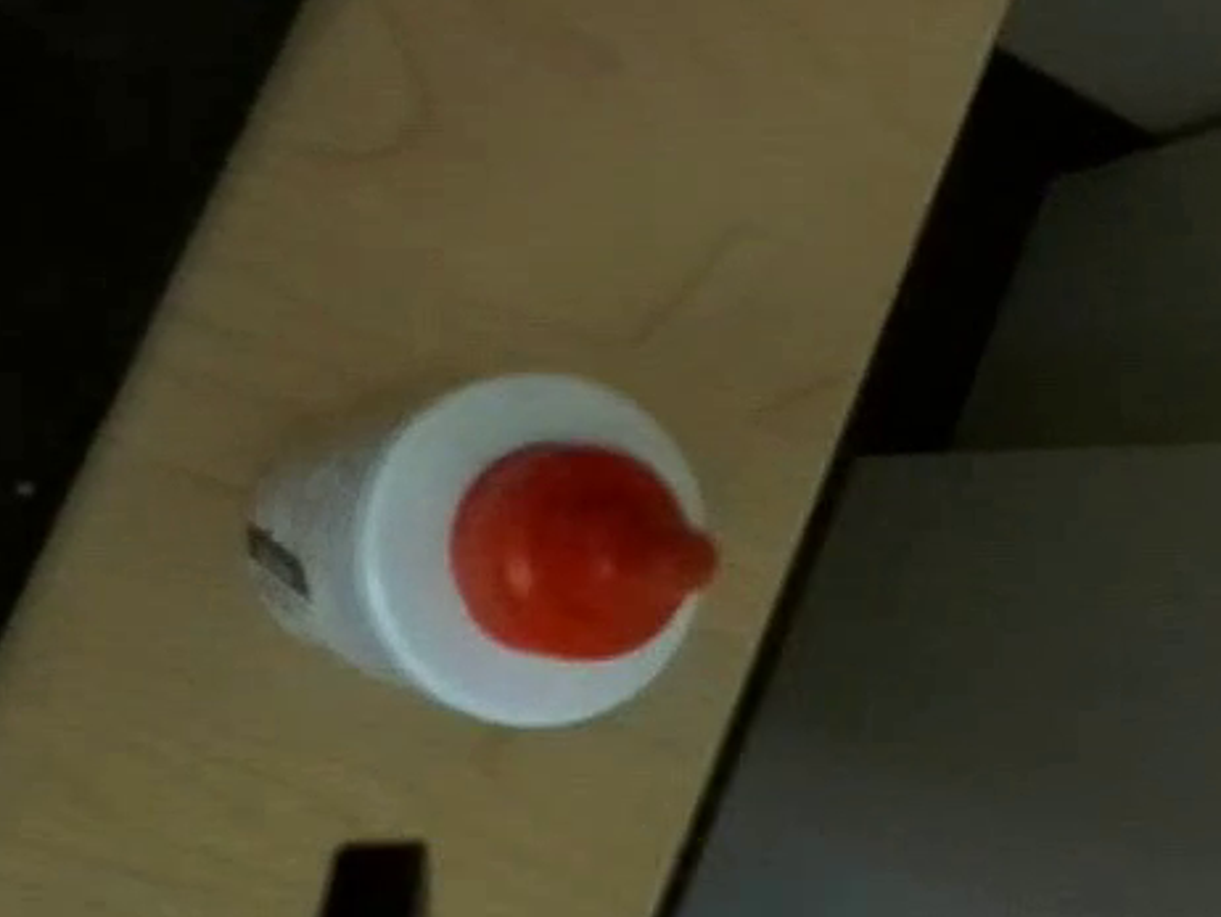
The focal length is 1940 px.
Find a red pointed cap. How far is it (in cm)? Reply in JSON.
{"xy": [582, 561], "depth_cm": 19.3}
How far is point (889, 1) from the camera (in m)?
0.329
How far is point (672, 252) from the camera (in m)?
0.323
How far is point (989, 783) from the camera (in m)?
0.868
